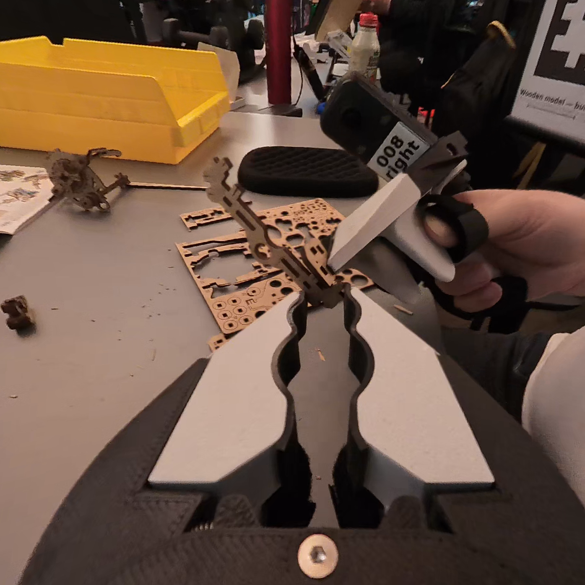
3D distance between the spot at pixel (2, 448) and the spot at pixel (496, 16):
58.0 inches
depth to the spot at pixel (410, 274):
7.8 inches
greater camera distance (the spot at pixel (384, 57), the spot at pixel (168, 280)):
the spot at pixel (384, 57)
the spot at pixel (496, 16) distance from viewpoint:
41.1 inches
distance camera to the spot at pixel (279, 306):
4.7 inches
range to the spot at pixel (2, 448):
7.6 inches
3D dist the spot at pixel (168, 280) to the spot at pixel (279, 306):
8.3 inches
